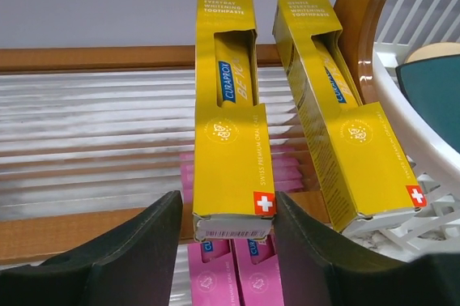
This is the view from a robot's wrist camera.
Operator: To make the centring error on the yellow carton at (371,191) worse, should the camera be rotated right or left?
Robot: Left.
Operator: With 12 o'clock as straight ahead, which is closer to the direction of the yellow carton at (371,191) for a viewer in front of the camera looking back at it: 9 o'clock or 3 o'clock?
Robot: 9 o'clock.
